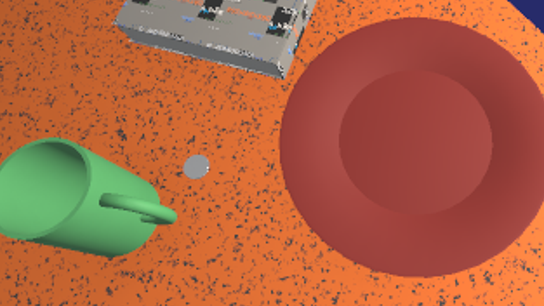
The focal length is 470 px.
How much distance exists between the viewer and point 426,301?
370 millimetres

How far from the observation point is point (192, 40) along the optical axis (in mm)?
462

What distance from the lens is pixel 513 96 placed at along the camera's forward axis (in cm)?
38.9

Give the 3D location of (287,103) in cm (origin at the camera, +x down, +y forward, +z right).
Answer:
(-4.5, 43.5, 1.6)

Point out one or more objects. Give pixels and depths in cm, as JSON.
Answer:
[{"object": "mug", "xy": [56, 188], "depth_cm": 42.7}, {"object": "plate", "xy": [417, 146], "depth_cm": 40.6}, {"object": "coin", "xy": [197, 166], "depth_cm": 45.4}]

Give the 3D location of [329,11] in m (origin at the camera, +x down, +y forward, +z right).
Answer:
(-0.145, 0.477, 0.059)

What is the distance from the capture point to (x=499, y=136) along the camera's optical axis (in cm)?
38.8

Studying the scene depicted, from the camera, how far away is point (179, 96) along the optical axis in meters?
0.484

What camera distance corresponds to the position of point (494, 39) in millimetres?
423

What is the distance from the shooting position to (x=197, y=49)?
18.76 inches

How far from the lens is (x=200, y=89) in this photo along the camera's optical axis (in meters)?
0.481
